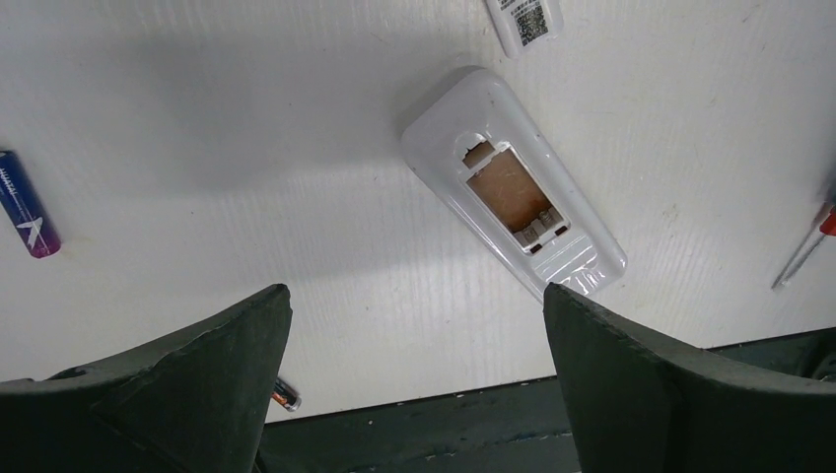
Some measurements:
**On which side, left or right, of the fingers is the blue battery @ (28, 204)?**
Left, judging by the image.

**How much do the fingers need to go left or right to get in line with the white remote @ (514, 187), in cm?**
I'd say 3.9 centimetres right.

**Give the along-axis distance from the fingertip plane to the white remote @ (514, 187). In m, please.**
About 0.051 metres along the axis.

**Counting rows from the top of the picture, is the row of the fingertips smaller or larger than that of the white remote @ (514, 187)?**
The row number is larger for the fingertips.

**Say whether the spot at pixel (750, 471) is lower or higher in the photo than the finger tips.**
In the photo, the spot at pixel (750, 471) appears lower than the finger tips.

